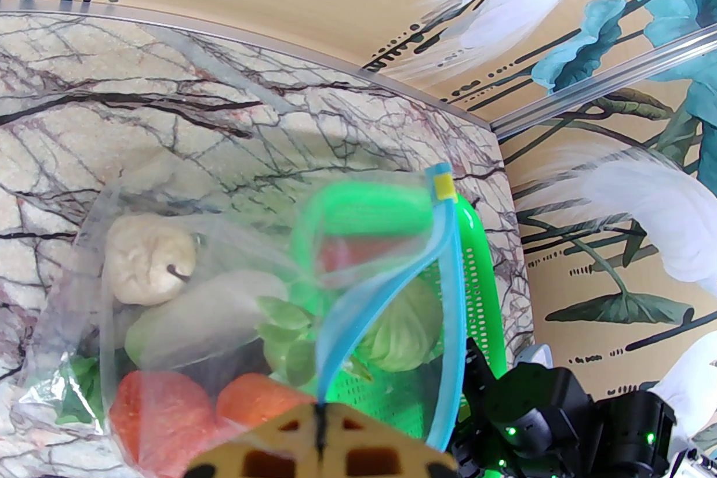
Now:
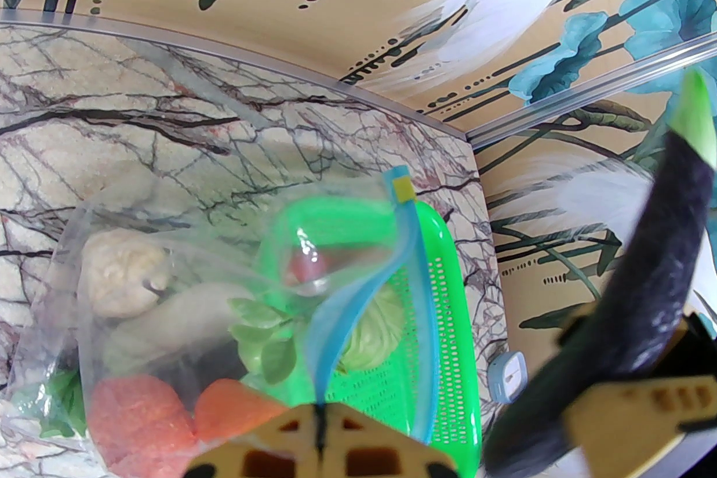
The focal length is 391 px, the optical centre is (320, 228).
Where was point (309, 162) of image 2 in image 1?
[334, 147]
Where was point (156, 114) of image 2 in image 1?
[176, 98]
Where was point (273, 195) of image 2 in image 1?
[298, 179]
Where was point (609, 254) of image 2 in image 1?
[634, 245]
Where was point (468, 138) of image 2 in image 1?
[492, 128]
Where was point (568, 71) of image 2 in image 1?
[590, 58]
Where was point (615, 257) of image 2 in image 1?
[641, 247]
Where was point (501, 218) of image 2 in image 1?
[527, 209]
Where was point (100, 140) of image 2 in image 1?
[119, 123]
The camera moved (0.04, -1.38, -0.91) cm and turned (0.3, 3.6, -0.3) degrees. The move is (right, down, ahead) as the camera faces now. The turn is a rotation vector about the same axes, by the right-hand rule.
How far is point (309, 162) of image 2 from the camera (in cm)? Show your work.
Match in image 1: (334, 147)
Lens distortion: small
With the camera's turn undone = (334, 147) rotated by (-0.3, -3.6, 0.3) degrees = (310, 149)
Parallax in y = 149 - 162 = -13 px
Pixels from centre = 149 - 228 = -79 px
Depth = (focal length · move down - pixels from centre · move ahead) / parallax = (391 · (-1.38) - (-79) · (-0.91)) / (-13) = (-539.58 - 71.89) / (-13) = -611.47 / (-13) = 47.0 cm
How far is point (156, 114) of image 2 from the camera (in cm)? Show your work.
Match in image 1: (176, 98)
Lens distortion: too large to triangulate
Estimated depth ≈ 34.3 cm
